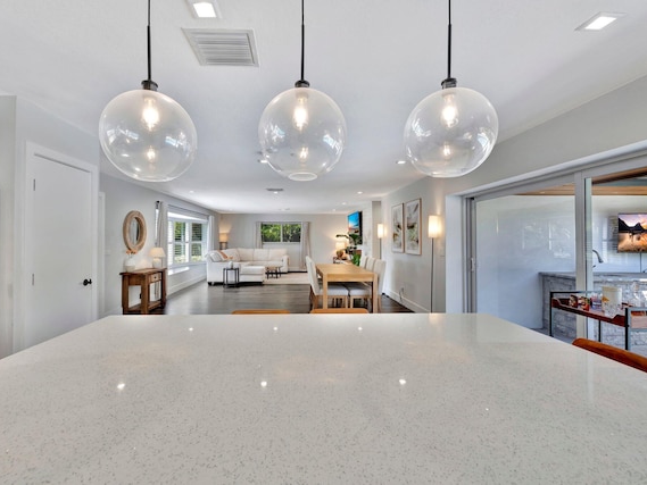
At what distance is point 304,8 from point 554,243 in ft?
10.7

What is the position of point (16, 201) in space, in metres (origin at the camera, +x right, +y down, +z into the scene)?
(-2.21, -0.30, 2.10)

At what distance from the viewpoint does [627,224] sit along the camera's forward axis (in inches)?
96.4

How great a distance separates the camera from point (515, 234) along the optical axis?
3.81 metres

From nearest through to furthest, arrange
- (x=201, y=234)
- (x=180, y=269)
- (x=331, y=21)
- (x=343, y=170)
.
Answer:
1. (x=331, y=21)
2. (x=343, y=170)
3. (x=180, y=269)
4. (x=201, y=234)

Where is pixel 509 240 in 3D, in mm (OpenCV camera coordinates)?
(2270, -30, 3889)

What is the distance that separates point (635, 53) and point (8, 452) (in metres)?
3.00

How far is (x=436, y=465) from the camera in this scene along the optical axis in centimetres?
55

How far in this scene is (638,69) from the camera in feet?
6.42

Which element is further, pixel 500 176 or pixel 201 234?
pixel 201 234

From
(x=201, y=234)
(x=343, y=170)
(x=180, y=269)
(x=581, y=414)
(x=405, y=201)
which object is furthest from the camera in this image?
(x=201, y=234)

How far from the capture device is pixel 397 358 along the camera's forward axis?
3.47ft

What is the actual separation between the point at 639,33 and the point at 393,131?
162 centimetres

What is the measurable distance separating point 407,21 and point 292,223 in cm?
1055

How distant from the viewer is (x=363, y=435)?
63 cm

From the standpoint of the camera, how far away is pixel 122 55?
1692mm

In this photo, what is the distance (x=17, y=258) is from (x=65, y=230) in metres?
0.47

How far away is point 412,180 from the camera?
211 inches

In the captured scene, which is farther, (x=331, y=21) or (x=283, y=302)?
(x=283, y=302)

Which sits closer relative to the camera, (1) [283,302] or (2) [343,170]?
(2) [343,170]

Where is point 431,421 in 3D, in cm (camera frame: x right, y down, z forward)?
(23, 39, 68)

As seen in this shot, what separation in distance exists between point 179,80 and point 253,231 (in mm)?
9724

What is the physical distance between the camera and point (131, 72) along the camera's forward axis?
187cm
